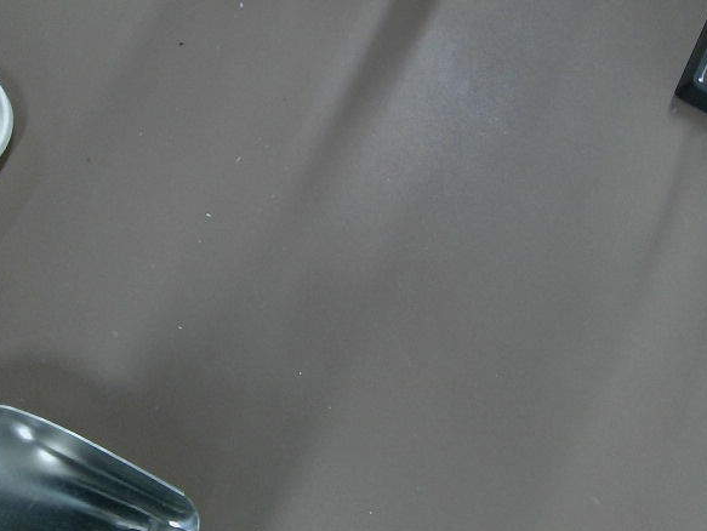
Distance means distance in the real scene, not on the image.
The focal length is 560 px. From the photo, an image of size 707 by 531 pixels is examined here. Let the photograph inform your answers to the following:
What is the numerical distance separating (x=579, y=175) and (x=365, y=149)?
0.420ft

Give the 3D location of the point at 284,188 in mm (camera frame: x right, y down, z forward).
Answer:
(-40, -44, 321)

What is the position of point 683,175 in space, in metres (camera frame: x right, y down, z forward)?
(0.200, -0.055, 0.336)

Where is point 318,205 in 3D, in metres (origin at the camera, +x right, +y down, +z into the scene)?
(-0.020, -0.034, 0.321)

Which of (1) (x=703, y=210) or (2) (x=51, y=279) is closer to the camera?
(2) (x=51, y=279)

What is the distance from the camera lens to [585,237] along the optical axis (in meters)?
0.33

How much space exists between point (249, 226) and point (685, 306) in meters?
0.26

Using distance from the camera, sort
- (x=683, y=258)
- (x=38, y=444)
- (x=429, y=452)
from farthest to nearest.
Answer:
(x=683, y=258) → (x=429, y=452) → (x=38, y=444)

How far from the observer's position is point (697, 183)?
1.100 feet

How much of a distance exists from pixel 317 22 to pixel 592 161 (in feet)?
0.61

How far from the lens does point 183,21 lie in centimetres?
33.3

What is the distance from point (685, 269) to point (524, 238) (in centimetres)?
9.8

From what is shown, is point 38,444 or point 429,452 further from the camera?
point 429,452

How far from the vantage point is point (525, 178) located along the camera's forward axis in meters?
0.33

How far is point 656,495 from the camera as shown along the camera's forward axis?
307mm

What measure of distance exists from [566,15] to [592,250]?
150mm

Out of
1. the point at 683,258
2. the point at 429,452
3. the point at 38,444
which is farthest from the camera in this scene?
the point at 683,258

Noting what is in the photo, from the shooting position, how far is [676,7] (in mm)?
352

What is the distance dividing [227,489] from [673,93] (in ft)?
1.15

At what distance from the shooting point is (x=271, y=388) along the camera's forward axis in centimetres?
30.5

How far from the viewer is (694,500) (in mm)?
307

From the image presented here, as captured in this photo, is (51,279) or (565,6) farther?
(565,6)

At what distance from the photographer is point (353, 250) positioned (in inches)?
12.52
